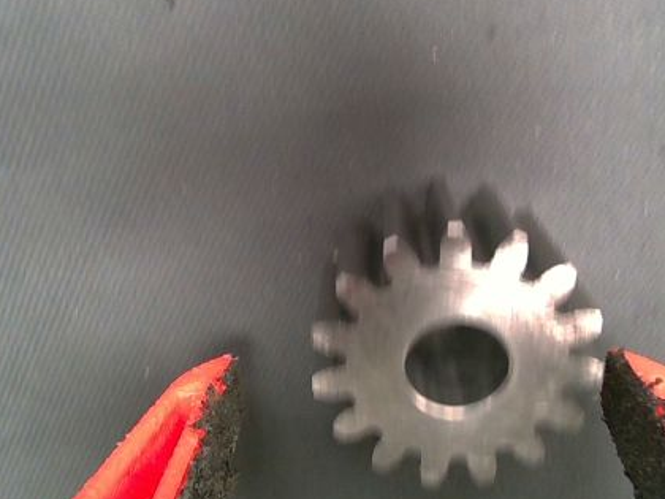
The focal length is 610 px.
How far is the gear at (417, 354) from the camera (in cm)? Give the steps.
Physical size: about 3.4 cm
Edge pixels: (323, 354), (573, 354)
Apparent size = 573 - 323 = 250 px
Depth = focal length * physical size / apparent size = 610 * 3.4 / 250 = 8.3 cm
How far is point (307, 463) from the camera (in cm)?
11.9
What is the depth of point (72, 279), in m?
0.108
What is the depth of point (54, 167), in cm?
10.2
